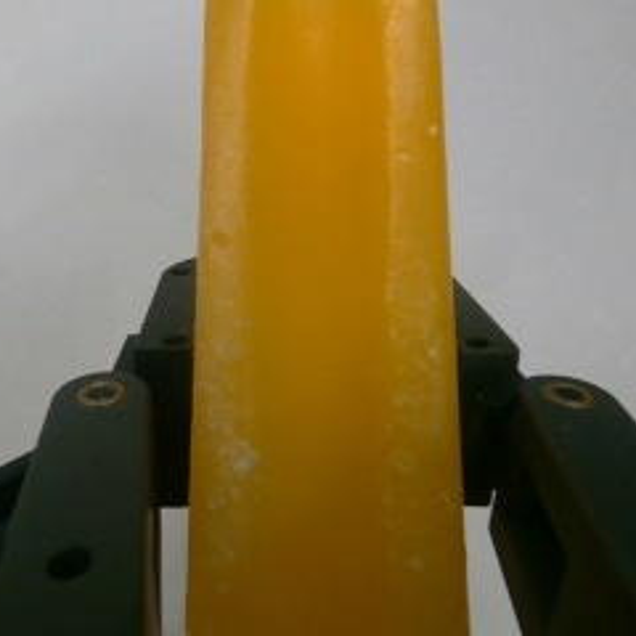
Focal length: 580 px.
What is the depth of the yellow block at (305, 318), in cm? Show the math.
True size ≈ 3.3 cm
Endpoints: (197, 318), (451, 318)
Size in pixels = 451 - 197 = 254 px
Distance = focal length × true size / size in pixels = 580 × 3.3 / 254 = 7.5 cm
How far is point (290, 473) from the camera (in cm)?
7.0
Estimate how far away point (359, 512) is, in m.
0.069
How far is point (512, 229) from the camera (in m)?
0.232
